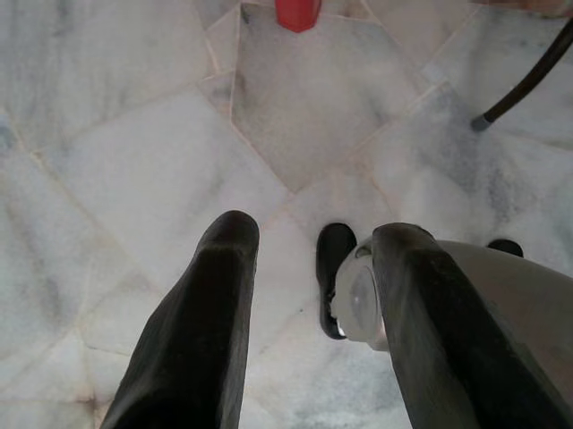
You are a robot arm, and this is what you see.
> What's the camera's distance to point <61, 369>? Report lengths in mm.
630mm
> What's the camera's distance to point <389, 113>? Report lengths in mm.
627mm
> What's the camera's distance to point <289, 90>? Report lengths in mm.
628mm
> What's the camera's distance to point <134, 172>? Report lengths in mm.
631mm
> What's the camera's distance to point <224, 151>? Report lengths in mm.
629mm
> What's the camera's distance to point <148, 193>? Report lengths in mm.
631mm
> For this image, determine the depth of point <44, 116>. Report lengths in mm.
633mm
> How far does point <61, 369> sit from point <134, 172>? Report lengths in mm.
365mm
